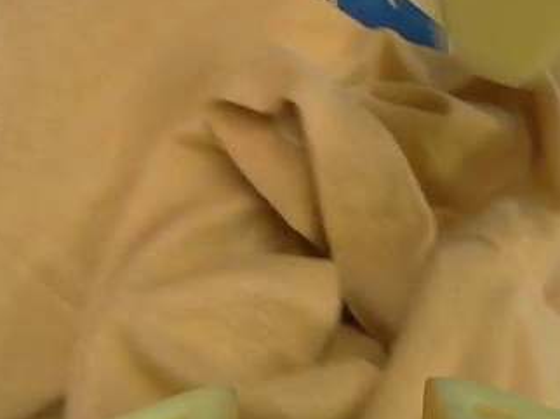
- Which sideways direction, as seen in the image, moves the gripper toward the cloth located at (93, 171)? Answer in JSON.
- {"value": "left"}
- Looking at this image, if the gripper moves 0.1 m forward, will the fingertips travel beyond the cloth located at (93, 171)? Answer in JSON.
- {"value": true}
